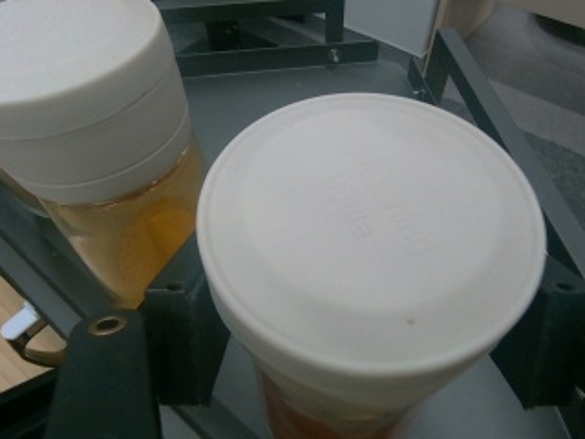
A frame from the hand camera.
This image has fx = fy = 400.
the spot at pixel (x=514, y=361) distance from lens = 7.8 cm.
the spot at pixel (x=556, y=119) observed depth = 125.2 cm.
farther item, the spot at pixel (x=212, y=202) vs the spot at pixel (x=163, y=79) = The spot at pixel (x=163, y=79).
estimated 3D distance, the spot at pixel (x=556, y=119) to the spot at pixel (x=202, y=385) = 151.5 cm.
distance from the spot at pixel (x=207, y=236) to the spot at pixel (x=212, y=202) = 0.7 cm.
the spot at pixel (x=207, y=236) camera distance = 6.4 cm.
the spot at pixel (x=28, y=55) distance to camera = 9.1 cm.
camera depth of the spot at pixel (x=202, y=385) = 7.7 cm.
